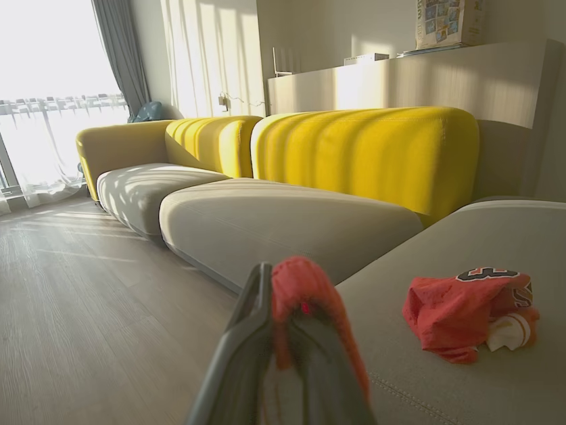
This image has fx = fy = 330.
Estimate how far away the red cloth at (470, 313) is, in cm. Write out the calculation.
Actual size ≈ 12.1 cm
Edge pixels: (464, 273), (477, 356)
Size in the image = √((477 - 464)² + (356 - 273)²) = 84 px
Depth = focal length × actual size / size in the image = 330 × 12.1 / 84 = 47.5 cm
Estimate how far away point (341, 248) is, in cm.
93.7
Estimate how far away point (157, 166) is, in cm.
238.4
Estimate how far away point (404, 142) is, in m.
1.207
